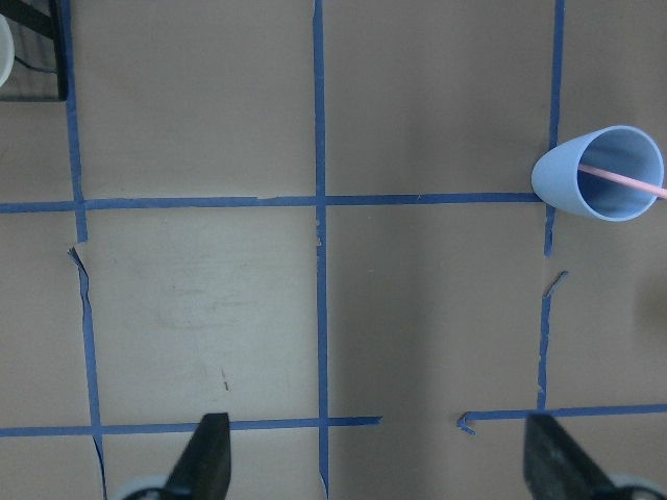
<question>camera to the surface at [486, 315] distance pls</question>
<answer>0.518 m</answer>
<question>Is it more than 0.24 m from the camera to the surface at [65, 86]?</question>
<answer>Yes</answer>
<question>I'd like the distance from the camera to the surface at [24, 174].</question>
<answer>0.475 m</answer>
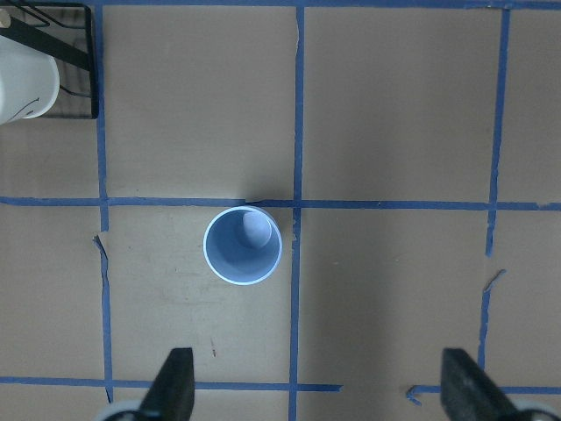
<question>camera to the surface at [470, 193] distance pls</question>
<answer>0.499 m</answer>
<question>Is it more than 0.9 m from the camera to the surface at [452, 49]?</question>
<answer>No</answer>
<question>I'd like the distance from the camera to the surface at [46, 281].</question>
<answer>0.518 m</answer>
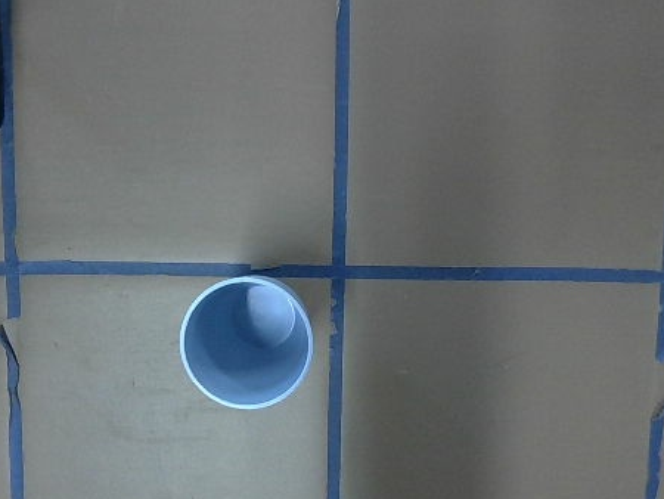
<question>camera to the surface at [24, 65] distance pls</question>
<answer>0.492 m</answer>
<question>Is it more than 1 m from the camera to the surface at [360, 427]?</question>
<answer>No</answer>
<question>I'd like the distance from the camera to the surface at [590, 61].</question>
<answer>0.497 m</answer>
